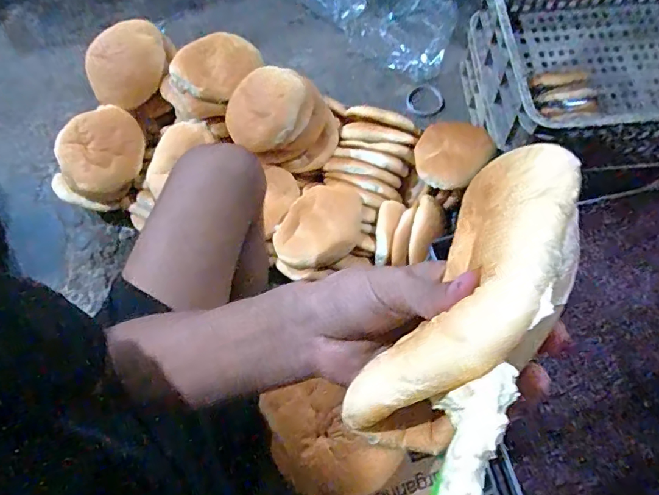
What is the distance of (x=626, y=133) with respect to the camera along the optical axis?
84.6 centimetres

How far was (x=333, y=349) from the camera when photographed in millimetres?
247

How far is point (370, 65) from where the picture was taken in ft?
4.00

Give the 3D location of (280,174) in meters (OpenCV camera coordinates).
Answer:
(-0.098, -0.147, 0.960)

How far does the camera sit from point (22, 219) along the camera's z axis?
45.39 inches

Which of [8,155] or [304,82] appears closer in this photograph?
[304,82]

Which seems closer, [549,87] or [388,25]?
[549,87]

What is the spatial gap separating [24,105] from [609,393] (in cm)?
147.7

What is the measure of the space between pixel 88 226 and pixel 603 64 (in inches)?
47.09

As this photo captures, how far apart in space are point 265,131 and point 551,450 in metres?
0.68

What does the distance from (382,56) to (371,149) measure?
1.293 ft

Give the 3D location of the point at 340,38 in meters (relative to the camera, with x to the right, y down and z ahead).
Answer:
(0.028, -0.541, 1.242)

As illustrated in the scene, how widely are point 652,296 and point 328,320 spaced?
57.0cm

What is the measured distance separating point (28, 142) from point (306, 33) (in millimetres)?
778

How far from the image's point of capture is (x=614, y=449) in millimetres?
557

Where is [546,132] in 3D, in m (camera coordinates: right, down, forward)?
(0.373, -0.198, 0.825)

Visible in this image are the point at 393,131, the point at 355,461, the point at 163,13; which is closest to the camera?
the point at 355,461

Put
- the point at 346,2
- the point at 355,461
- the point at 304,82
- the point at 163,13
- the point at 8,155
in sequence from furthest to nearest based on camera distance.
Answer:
the point at 163,13 > the point at 346,2 > the point at 8,155 > the point at 304,82 > the point at 355,461

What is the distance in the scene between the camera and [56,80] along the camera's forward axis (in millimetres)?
1271

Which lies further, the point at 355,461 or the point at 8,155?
the point at 8,155

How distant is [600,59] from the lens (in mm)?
1047

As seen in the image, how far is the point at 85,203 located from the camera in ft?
3.29

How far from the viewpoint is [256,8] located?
1.42m
